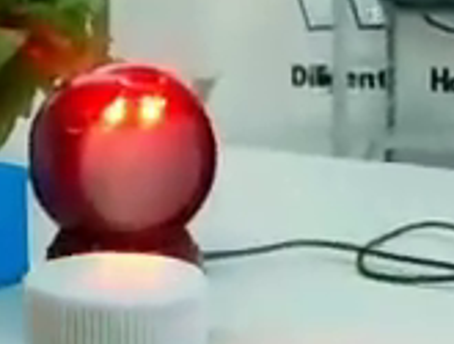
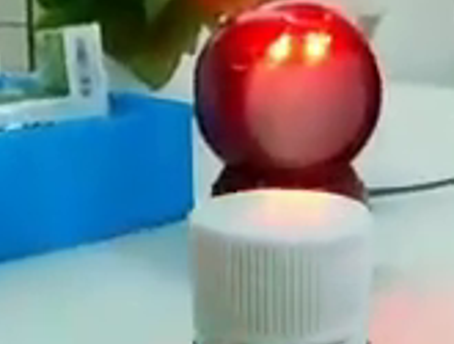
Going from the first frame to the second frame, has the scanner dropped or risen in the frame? Risen.
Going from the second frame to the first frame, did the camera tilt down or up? Up.
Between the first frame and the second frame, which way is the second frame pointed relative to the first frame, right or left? Left.
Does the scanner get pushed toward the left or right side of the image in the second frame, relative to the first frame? Right.
